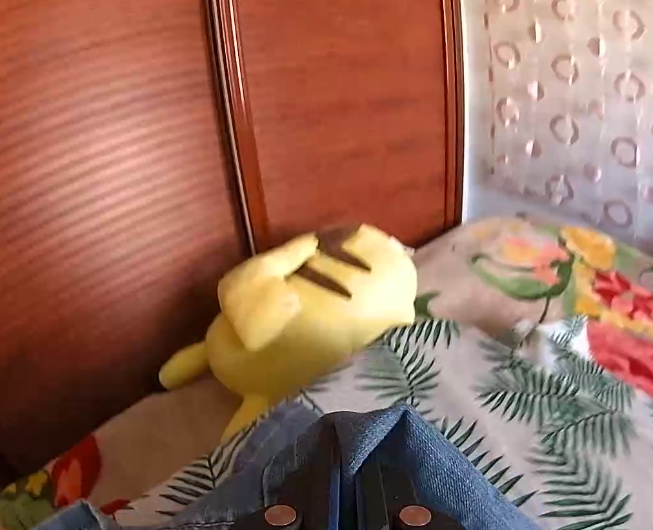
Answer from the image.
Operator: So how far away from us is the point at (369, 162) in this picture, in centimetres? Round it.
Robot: Depth: 93 centimetres.
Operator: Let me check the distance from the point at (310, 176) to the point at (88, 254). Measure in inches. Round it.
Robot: Roughly 18 inches in a straight line.
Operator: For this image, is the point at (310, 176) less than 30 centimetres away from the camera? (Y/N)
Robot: N
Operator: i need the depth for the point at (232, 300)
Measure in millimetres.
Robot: Somewhere near 583 millimetres.
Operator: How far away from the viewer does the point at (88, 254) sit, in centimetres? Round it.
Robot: About 58 centimetres.
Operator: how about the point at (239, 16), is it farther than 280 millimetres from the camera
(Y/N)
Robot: Y
